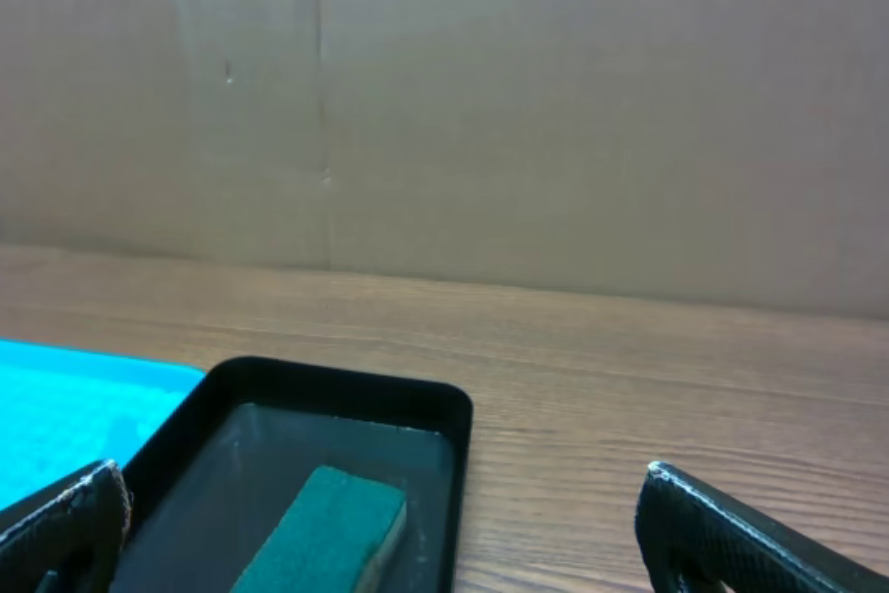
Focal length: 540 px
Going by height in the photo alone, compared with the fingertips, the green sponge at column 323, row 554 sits lower.
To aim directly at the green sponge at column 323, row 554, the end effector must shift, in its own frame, down.
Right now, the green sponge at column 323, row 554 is 7.4 in from the gripper tips.
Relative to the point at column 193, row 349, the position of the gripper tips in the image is lower.
